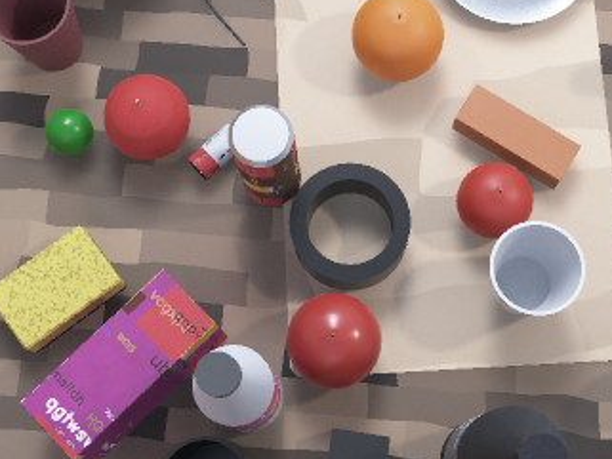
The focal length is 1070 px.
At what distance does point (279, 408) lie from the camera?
36.39 inches

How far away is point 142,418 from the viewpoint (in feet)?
3.077

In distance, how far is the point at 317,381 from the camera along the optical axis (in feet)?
2.940

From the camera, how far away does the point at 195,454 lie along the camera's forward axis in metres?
0.935

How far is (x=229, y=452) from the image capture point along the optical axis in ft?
3.064

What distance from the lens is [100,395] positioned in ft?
2.831
